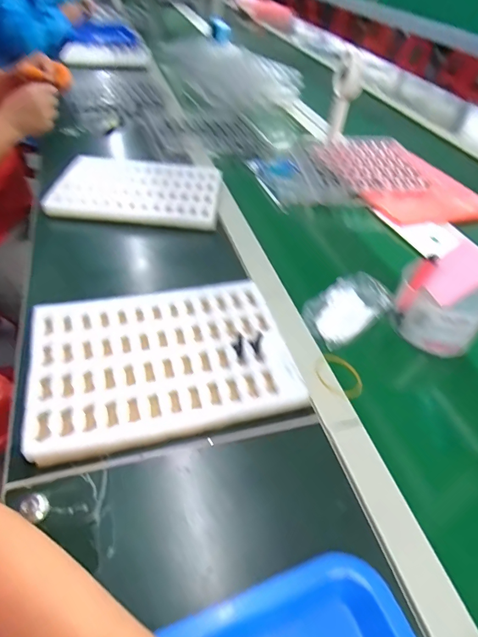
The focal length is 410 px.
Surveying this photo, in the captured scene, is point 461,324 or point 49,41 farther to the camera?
point 49,41

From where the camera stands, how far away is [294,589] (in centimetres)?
29.1

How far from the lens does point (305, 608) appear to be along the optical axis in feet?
1.015

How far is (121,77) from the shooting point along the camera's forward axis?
3.604ft

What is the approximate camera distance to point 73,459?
372 mm

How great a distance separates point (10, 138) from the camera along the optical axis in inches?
30.23

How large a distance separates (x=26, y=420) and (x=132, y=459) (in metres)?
0.102

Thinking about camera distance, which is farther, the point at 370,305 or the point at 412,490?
the point at 412,490

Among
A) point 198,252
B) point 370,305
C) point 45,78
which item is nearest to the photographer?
point 370,305

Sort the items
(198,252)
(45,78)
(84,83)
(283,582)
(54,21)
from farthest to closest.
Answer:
(54,21)
(84,83)
(45,78)
(198,252)
(283,582)

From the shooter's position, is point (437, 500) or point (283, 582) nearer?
point (283, 582)

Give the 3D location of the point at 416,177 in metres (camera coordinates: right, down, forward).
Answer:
(0.355, -0.282, 0.827)

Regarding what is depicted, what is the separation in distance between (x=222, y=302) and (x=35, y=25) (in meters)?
1.371

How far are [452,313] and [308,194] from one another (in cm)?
38.1

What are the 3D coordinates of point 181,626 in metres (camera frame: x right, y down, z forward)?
(-0.038, 0.204, 0.274)

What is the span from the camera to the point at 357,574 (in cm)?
30.3

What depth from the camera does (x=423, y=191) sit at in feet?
2.614

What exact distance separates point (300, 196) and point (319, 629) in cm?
66.3

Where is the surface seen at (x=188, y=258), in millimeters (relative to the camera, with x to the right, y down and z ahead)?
(-87, -103, 714)

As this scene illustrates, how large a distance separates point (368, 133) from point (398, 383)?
63.0cm

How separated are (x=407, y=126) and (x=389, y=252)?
34.0 cm

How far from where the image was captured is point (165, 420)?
0.398 metres

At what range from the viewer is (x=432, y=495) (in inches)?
34.11
